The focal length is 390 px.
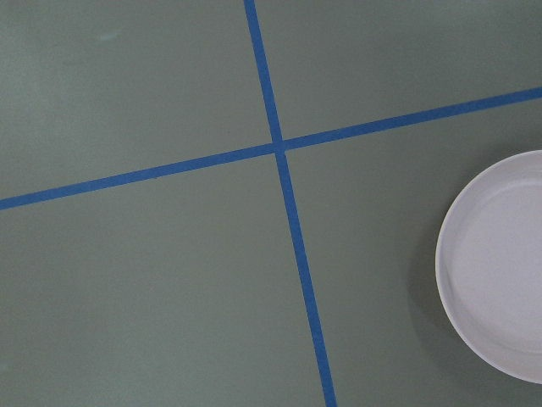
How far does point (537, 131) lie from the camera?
1.207ft

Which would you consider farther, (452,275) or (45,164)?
(45,164)

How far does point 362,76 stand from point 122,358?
360 millimetres

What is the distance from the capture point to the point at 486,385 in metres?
0.363

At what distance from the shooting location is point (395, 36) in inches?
14.90

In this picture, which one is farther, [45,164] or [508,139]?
[45,164]

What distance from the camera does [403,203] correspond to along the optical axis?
374 mm

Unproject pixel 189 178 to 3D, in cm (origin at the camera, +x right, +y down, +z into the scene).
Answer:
(-8.0, -2.6, 38.7)

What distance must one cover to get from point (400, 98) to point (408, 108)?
1.2cm

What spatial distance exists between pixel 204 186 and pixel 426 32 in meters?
0.261

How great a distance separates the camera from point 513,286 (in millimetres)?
361

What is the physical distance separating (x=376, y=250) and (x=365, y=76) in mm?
167

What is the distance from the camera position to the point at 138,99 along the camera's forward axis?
0.392 meters

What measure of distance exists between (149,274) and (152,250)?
23 mm

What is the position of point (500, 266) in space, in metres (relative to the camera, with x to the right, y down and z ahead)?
(0.212, 0.057, 0.362)

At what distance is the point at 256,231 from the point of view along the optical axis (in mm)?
381

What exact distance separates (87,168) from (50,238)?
0.262ft

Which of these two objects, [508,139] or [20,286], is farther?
[20,286]

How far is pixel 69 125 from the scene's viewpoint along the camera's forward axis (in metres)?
0.395

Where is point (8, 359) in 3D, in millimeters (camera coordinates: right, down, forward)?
(-263, 154, 392)

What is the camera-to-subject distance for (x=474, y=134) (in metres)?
0.371
